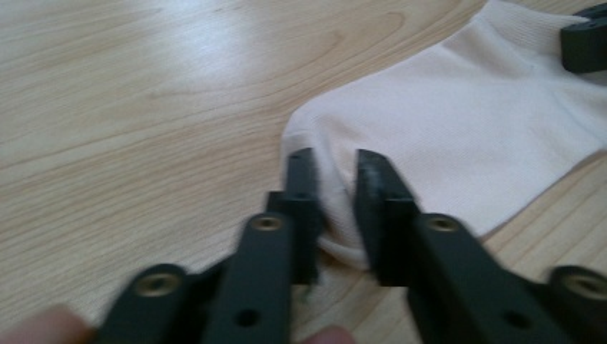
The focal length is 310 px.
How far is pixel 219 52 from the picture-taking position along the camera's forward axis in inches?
5.82

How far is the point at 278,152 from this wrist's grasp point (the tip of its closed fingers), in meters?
0.02

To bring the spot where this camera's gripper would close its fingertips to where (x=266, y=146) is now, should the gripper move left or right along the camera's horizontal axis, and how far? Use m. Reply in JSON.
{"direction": "left", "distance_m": 0.024}

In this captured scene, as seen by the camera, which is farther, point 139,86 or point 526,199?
point 139,86

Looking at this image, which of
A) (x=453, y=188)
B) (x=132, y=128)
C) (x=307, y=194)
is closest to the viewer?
(x=307, y=194)

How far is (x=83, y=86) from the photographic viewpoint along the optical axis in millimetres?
131

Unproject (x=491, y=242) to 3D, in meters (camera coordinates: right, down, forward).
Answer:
(0.057, 0.021, 0.094)

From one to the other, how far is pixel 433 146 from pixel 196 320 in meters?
0.09

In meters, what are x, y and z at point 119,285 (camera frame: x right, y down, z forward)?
(-0.056, 0.034, 0.093)

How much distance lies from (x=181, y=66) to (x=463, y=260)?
0.14 metres

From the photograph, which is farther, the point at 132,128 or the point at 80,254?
the point at 132,128

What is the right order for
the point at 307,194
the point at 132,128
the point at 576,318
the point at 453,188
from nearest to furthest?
the point at 576,318, the point at 307,194, the point at 453,188, the point at 132,128

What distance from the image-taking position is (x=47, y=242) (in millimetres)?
98

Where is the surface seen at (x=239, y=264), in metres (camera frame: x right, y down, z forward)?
(-0.013, 0.018, 0.061)

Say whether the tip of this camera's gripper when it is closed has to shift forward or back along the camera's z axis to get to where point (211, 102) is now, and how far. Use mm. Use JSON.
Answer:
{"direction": "forward", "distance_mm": 18}

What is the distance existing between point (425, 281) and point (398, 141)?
0.06m

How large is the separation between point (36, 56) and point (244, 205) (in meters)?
0.12

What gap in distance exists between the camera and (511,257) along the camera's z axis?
0.09 m

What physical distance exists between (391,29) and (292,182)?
0.13 m

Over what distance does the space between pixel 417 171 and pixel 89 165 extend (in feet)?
0.38

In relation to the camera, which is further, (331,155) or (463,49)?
(463,49)

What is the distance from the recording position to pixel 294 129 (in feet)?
0.37

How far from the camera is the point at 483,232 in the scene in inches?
3.73

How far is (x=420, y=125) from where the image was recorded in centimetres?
11.6

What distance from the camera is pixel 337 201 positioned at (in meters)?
0.09

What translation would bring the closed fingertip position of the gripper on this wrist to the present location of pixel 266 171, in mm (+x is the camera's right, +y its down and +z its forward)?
(-23, -8, 4)

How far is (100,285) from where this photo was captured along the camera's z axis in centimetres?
9.3
